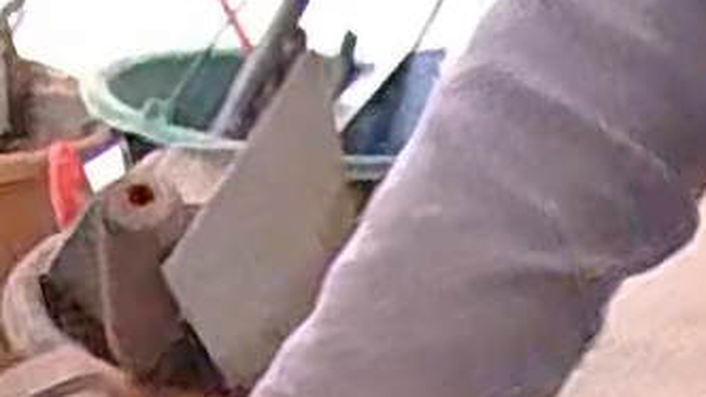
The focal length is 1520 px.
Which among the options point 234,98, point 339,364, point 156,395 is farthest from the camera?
point 234,98

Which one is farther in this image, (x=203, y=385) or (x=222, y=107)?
(x=222, y=107)

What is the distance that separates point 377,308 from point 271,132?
2.611 ft

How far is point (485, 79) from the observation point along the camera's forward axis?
0.38m

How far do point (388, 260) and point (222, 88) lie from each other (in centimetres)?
78.6

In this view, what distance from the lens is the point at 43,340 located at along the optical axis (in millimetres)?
674

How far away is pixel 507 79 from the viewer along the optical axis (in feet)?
1.23

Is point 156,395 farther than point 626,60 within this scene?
Yes

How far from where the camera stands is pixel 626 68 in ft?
1.22

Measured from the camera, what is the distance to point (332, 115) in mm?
1109

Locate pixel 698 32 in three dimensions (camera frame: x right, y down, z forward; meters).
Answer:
(0.084, -0.040, 0.371)

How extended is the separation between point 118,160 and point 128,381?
31.0 centimetres

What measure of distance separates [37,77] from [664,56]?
0.70 metres

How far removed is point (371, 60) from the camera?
1.13m

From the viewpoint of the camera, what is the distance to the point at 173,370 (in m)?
0.64

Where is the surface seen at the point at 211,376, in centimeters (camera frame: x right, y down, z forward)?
(-6.0, 7.6, 64.5)

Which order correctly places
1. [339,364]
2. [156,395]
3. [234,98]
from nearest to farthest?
[339,364] < [156,395] < [234,98]

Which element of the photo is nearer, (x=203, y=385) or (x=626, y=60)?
(x=626, y=60)

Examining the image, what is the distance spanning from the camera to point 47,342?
0.67 m

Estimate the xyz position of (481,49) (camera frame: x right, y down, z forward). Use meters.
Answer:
(0.032, -0.037, 0.380)

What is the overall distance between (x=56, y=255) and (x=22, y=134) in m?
0.34

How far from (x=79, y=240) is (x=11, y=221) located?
7.59 inches

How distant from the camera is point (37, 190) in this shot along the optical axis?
88.2cm
